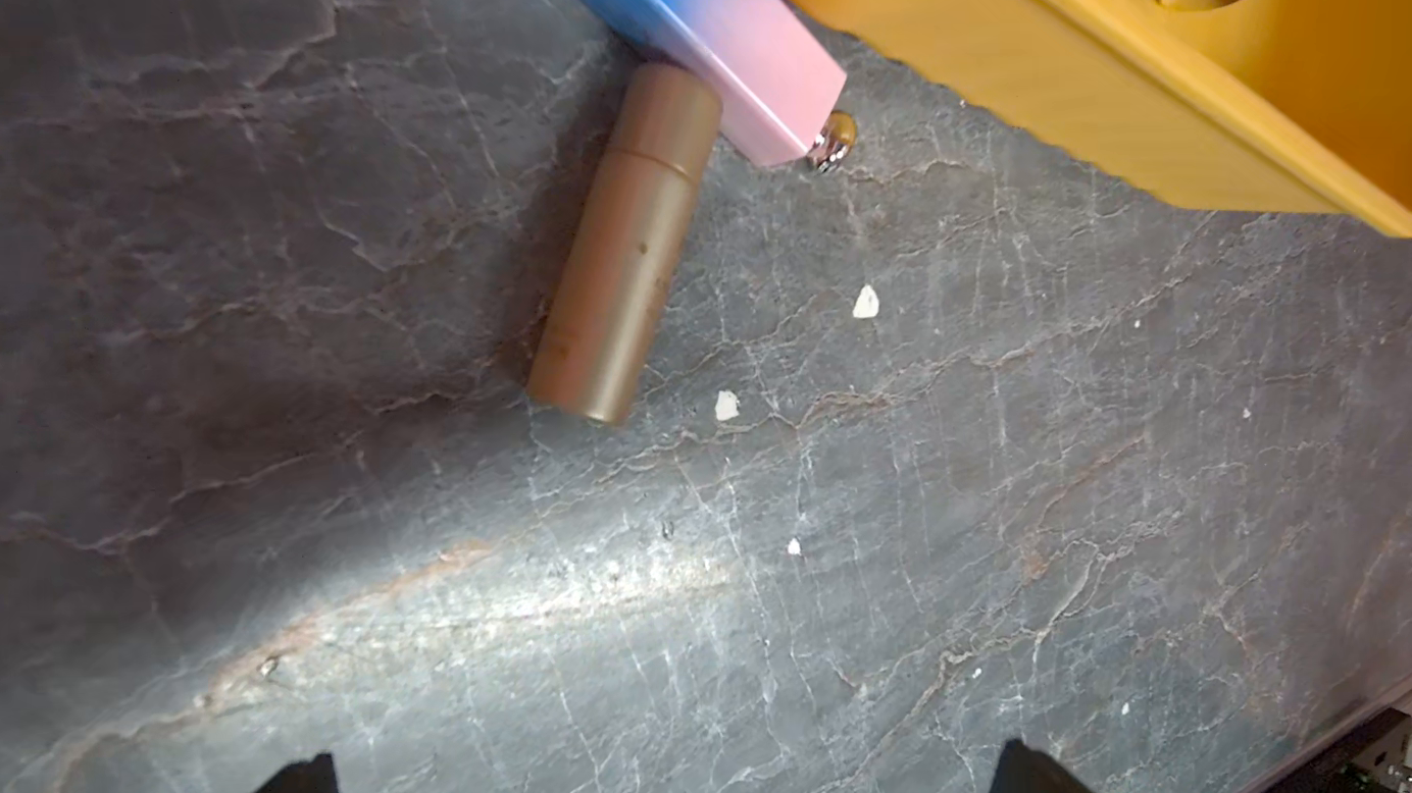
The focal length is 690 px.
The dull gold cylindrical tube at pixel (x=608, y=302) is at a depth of 5 inches.
